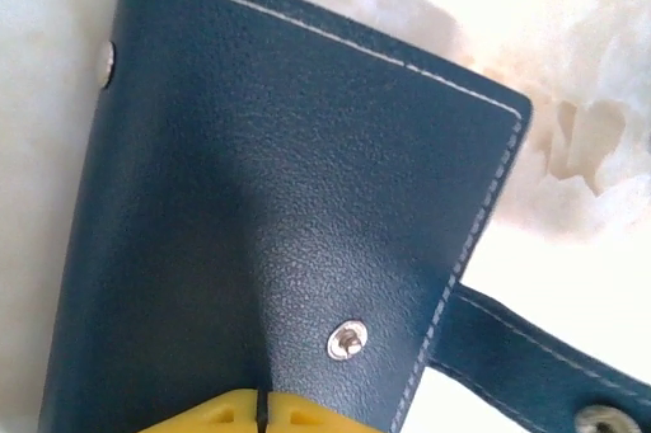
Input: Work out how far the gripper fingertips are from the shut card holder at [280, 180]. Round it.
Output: Approximately 5 cm.
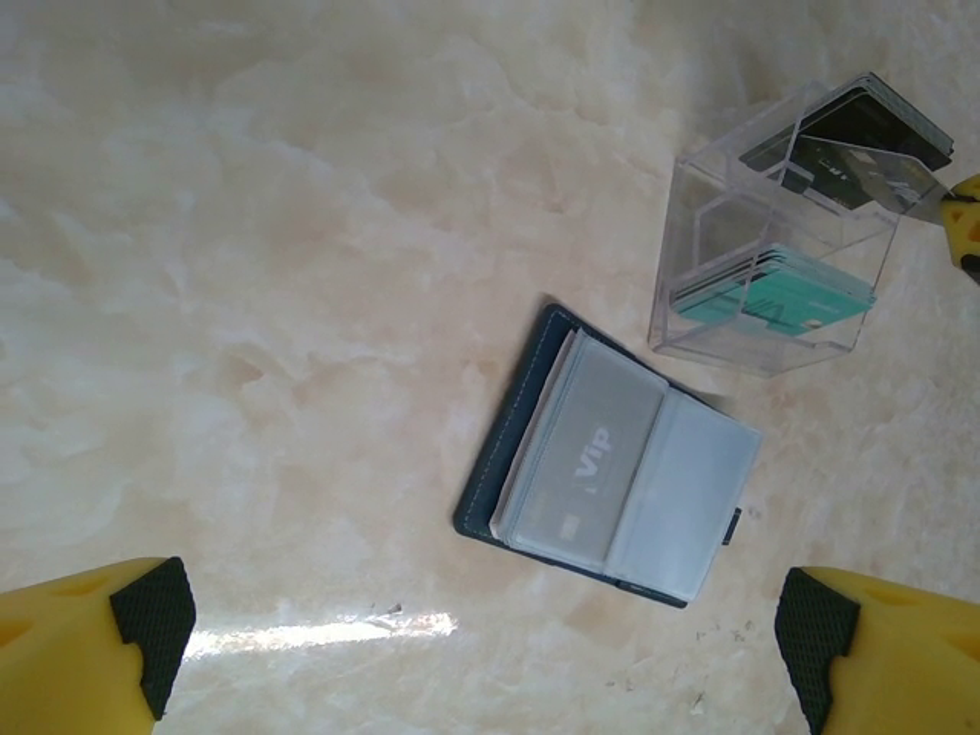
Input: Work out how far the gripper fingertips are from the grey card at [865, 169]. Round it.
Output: Approximately 28 cm.
